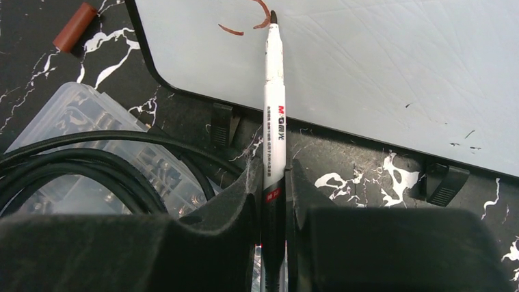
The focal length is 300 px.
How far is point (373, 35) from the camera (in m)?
0.137
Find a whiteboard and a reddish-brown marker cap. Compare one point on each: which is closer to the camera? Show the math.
Whiteboard: pixel (431, 48), depth ≈ 13.5 cm
Reddish-brown marker cap: pixel (67, 38), depth ≈ 22.8 cm
Compare the depths: 13.5 < 22.8
Closer to the camera: whiteboard
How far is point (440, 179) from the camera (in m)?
0.183
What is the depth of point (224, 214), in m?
0.079
